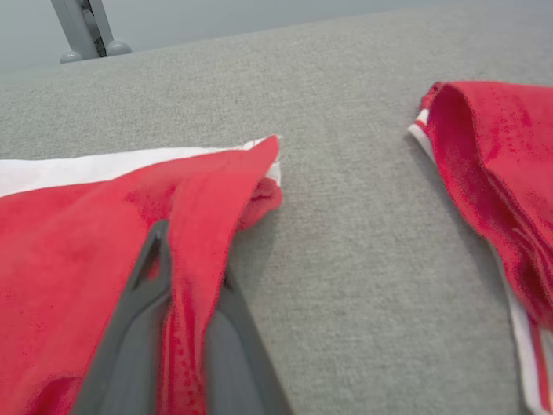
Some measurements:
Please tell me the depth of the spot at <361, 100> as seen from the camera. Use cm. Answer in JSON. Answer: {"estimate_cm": 23.0}
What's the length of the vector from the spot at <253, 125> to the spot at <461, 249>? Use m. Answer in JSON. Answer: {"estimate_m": 0.113}
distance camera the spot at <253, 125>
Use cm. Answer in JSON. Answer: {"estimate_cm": 21.4}
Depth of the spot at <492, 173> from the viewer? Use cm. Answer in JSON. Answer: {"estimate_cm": 15.8}
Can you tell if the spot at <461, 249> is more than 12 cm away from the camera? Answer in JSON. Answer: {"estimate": true}
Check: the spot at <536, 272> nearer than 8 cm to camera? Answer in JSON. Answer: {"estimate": false}
